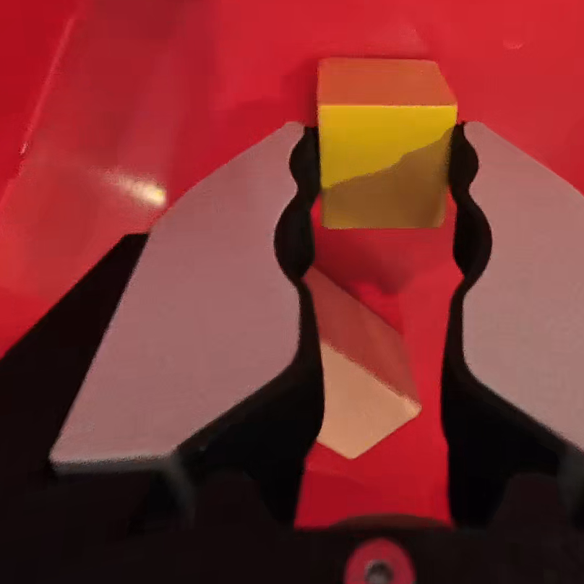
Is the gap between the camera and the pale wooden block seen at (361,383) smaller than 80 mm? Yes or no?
No.
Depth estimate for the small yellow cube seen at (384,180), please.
It's roughly 12.4 cm from the lens.
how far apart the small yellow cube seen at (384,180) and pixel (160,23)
That's roughly 6.2 cm.
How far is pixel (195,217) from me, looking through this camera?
It's about 9.9 cm away.
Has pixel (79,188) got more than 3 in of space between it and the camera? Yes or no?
Yes.
